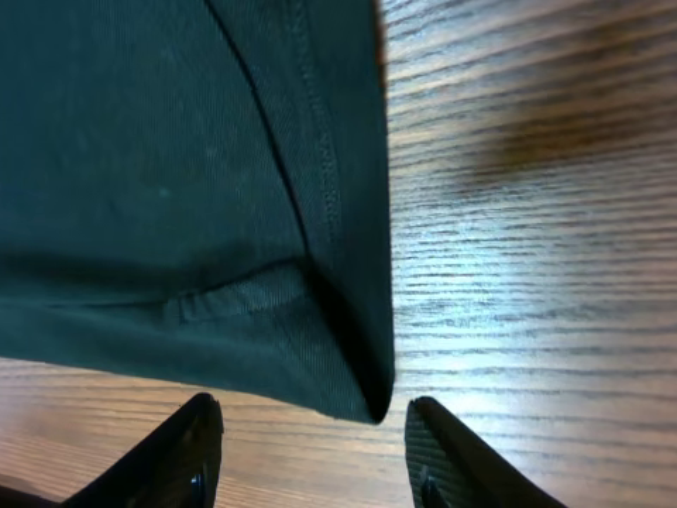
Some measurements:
<question>If the jaws kept going straight ahead, would they pass within 4.8 centimeters of the garment at (126, 150)?</question>
<answer>nope</answer>
<question>How much more must the gripper move forward for its fingers to be level with the garment at (126, 150)? Tell me briefly.</question>
<answer>7.7 centimeters.</answer>
